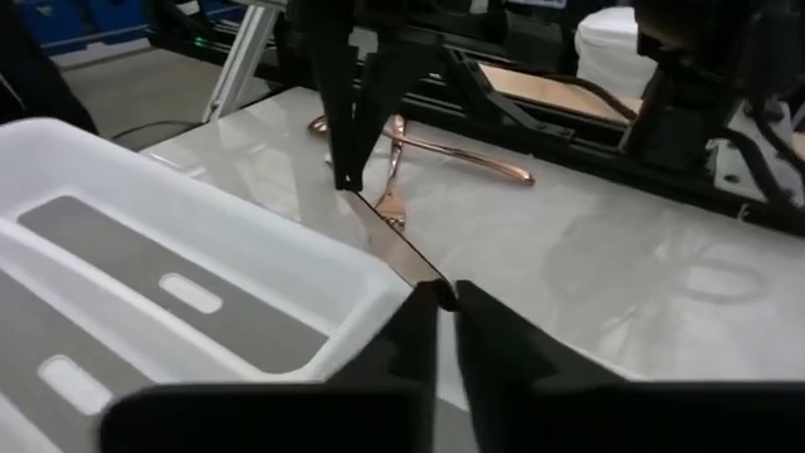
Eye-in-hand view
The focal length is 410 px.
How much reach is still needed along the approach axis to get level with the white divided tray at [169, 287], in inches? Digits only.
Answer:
4
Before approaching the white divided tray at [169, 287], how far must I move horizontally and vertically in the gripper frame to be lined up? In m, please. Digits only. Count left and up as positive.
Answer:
0.13, -0.05
